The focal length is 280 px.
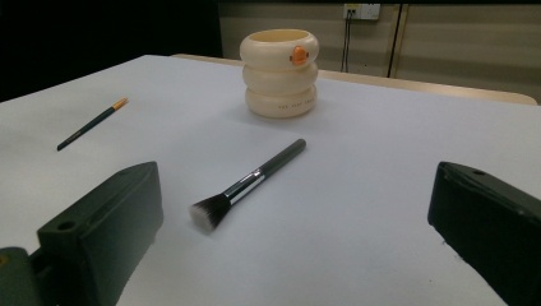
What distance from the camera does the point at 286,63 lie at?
32.7 centimetres

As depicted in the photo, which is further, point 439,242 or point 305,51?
point 305,51

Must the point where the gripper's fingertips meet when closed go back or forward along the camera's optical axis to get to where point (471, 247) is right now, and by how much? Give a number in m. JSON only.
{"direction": "back", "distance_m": 0.039}

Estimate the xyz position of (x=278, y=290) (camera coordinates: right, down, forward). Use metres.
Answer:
(0.006, 0.090, 0.179)

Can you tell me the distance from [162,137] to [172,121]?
0.042 meters

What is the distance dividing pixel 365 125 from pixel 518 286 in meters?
0.298

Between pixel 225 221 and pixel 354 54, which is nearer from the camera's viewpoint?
pixel 225 221

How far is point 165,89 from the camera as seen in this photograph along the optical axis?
49.4 cm

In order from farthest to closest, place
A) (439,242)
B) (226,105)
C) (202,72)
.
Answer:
(202,72) → (226,105) → (439,242)

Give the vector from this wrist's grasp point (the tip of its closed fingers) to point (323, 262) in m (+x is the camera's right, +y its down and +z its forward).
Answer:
(0.028, 0.070, 0.081)

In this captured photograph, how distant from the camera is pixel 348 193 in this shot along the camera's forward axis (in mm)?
248

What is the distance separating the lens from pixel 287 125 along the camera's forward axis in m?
0.360

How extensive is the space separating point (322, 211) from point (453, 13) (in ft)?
4.794

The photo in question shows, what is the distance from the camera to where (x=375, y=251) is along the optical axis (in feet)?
0.646

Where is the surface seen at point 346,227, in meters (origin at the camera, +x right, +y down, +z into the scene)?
(0.060, 0.059, 0.216)

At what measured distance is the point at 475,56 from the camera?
128.7 cm

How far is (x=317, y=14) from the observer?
149.1cm

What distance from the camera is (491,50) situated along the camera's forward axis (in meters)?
1.248

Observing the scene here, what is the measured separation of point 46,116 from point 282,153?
390 mm

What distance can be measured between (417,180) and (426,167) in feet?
0.080

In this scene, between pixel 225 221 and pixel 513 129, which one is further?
pixel 513 129

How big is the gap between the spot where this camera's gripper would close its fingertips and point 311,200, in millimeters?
139

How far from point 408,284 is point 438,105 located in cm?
29.3

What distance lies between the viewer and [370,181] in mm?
260

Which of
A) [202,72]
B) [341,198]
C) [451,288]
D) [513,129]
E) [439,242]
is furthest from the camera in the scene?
[202,72]

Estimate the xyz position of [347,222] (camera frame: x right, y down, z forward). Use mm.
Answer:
(62, 56, 221)

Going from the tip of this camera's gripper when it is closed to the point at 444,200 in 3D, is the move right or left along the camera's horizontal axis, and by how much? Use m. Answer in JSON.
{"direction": "right", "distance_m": 0.043}
